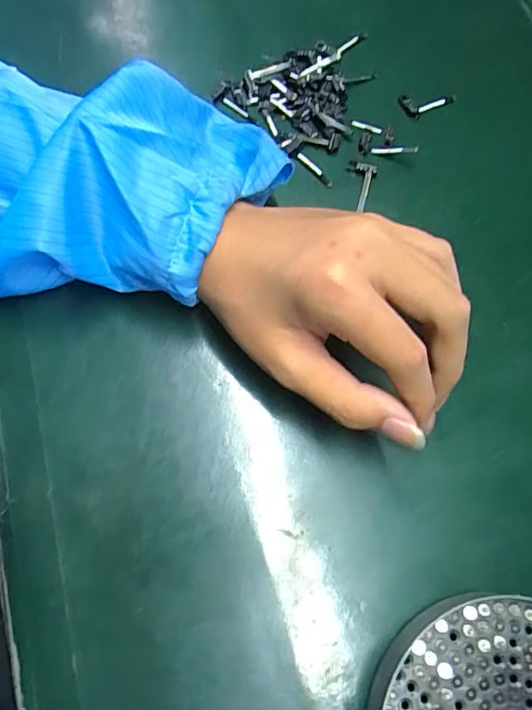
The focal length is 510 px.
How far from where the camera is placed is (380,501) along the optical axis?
9.55 inches

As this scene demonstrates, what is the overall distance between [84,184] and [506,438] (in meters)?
0.230

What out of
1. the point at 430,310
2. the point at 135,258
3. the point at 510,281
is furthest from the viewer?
the point at 510,281

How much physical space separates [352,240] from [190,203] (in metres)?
0.076

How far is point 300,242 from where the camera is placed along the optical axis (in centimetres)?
20.9

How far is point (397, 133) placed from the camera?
1.045 ft

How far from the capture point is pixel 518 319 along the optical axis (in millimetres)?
276

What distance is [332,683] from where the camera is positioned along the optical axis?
0.216 m

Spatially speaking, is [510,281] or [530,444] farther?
[510,281]

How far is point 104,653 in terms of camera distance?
8.42 inches

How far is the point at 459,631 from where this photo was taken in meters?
0.216

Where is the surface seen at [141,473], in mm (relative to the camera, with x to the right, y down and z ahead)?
(-58, 55, 238)

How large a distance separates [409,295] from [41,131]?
18.3 cm

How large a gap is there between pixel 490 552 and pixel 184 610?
0.455ft

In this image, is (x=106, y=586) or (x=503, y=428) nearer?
(x=106, y=586)

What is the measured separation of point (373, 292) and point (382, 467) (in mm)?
93

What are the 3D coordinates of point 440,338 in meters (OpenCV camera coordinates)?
(0.072, -0.007, 0.212)

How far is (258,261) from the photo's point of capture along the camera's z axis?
212 millimetres

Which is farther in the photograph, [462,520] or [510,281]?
[510,281]

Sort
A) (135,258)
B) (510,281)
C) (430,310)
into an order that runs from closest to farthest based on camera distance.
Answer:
(430,310) → (135,258) → (510,281)

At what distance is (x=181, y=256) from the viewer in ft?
0.745

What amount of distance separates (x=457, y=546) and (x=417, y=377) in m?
0.087

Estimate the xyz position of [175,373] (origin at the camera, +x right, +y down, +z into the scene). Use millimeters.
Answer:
(-46, 9, 261)
